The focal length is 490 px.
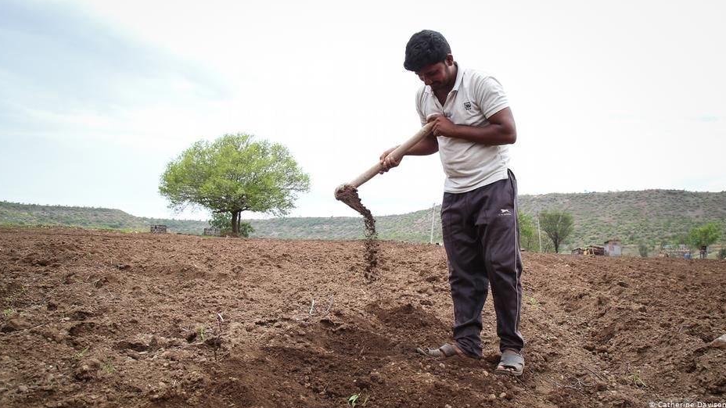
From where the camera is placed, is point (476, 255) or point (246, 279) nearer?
point (476, 255)

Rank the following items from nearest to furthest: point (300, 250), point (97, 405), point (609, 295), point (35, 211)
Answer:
point (97, 405) → point (609, 295) → point (300, 250) → point (35, 211)

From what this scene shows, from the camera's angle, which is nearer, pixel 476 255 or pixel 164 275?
pixel 476 255

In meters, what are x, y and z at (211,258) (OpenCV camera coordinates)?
(-1.98, 0.71, 6.44)

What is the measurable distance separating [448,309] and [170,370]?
8.77 ft

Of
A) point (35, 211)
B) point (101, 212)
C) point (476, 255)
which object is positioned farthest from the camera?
point (101, 212)

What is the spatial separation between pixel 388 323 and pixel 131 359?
191 centimetres

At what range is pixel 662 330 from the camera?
391 cm

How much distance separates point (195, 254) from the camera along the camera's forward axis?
6750 mm

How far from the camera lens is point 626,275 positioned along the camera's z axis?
6913 mm

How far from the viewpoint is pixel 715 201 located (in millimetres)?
52496

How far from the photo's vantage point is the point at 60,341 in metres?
2.92

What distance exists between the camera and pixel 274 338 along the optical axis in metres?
3.25

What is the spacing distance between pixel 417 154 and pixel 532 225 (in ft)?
165

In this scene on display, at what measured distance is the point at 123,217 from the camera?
5372 centimetres

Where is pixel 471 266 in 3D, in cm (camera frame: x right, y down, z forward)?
(74, 43, 335)

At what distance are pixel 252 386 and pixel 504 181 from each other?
1.93 m

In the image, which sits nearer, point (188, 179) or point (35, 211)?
point (188, 179)

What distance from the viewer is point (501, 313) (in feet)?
10.4

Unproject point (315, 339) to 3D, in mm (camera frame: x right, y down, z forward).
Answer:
(-322, 924, 3353)

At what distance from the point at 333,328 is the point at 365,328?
254mm

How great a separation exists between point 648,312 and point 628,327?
51 cm

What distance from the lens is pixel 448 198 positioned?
339 centimetres
